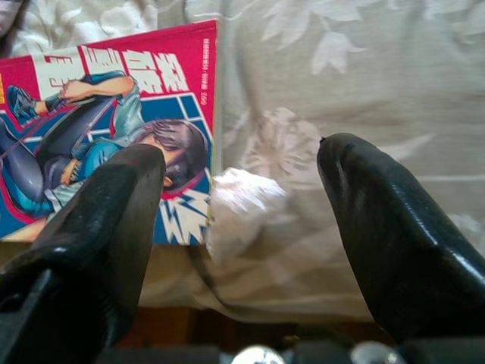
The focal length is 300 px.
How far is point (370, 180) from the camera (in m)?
0.068
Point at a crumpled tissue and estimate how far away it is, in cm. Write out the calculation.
Position in the image: (241, 207)
Opposite edges: (203, 240), (265, 177)
Apparent size = sqrt((265 - 203)^2 + (240 - 177)^2) = 88 px
Physical size: about 5.2 cm
Depth = focal length * physical size / apparent size = 300 * 5.2 / 88 = 17.7 cm
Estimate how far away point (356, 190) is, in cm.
7.5
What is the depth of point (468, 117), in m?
0.168
